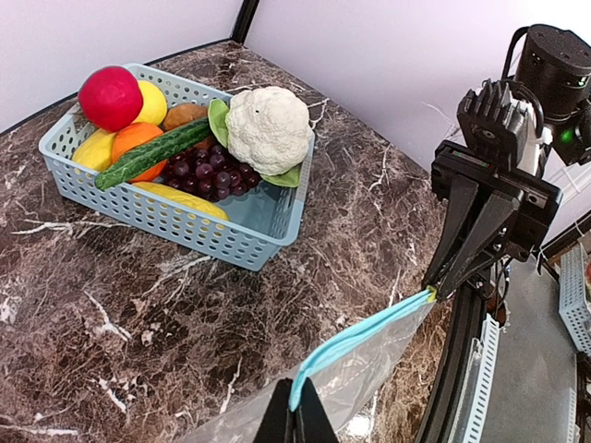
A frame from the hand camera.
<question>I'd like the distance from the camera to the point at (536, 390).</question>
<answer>41.8 cm</answer>
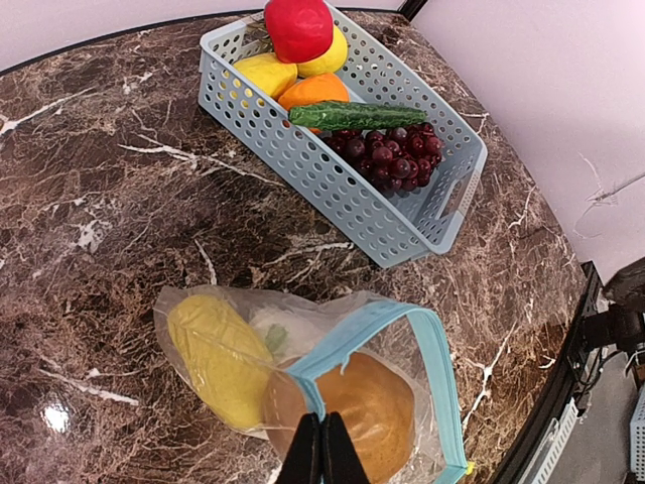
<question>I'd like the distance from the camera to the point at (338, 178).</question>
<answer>29.3 cm</answer>
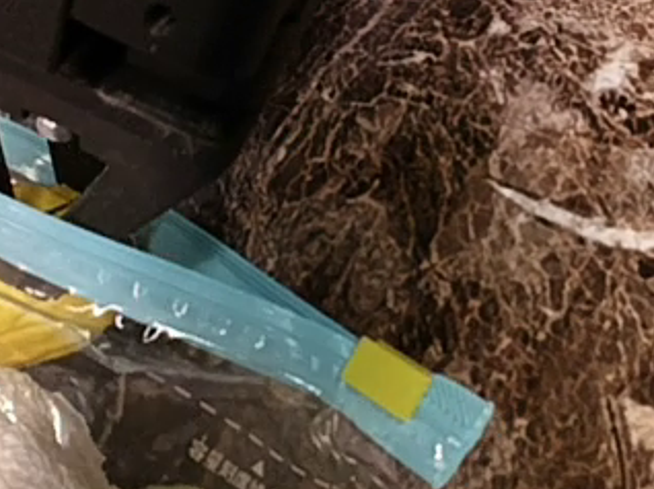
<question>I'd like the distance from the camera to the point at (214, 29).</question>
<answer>6.1 cm</answer>
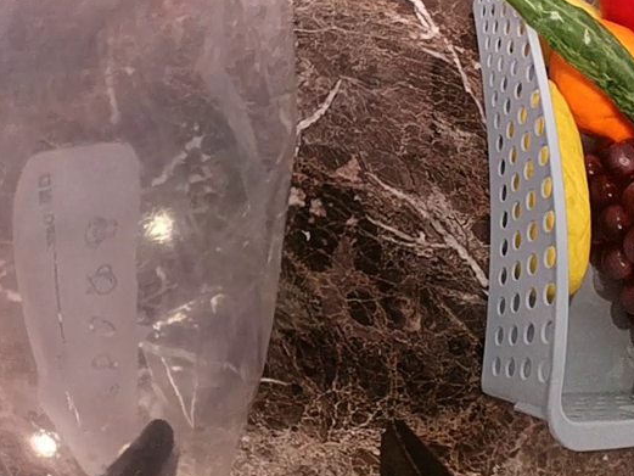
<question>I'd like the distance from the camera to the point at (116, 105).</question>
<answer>23.6 cm</answer>
